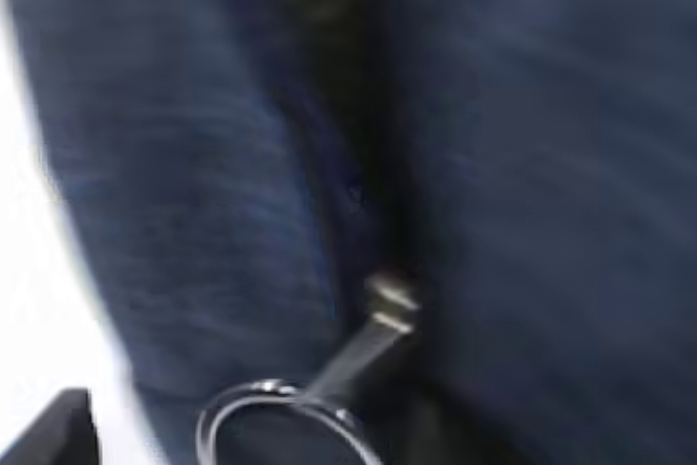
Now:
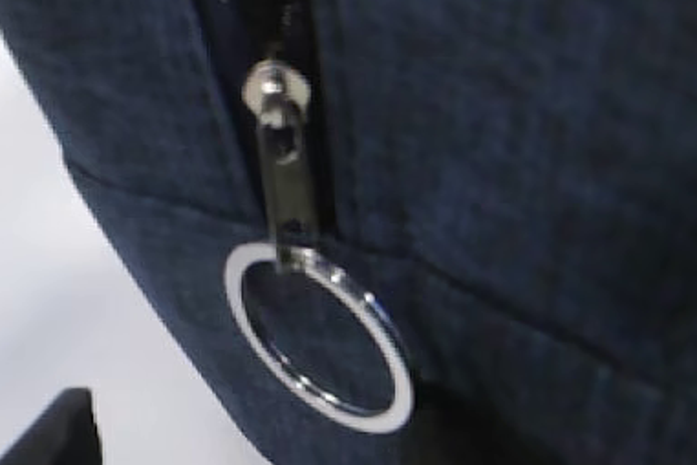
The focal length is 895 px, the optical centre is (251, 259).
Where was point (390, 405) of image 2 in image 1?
moved
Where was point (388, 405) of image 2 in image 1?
moved
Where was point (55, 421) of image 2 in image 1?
on the gripper
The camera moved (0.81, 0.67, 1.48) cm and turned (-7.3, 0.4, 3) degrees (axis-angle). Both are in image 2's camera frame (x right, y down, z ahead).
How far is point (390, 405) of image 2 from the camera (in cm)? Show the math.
Match in image 1: it moved, so can't triangulate
Depth ≈ 11.6 cm
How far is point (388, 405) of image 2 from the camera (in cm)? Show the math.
Match in image 1: it moved, so can't triangulate
Depth ≈ 11.7 cm
